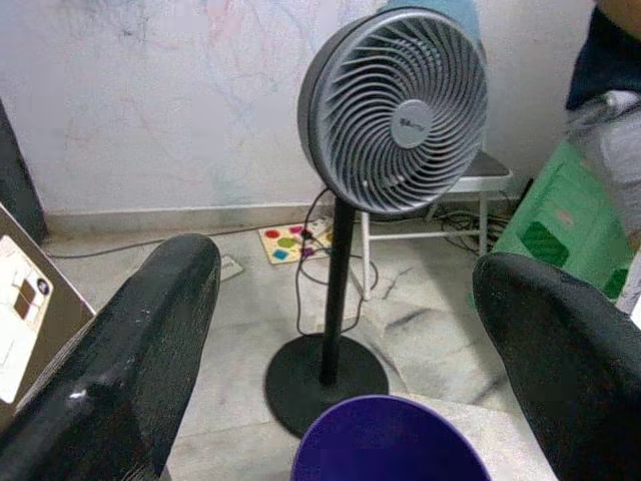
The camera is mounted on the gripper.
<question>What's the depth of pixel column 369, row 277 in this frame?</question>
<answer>121.2 centimeters.</answer>
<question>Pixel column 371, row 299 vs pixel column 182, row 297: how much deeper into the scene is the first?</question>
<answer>113.8 centimeters.</answer>
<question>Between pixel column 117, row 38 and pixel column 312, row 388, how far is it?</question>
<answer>101.9 centimeters.</answer>
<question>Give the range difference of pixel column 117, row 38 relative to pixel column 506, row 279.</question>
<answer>98.4 centimeters.</answer>
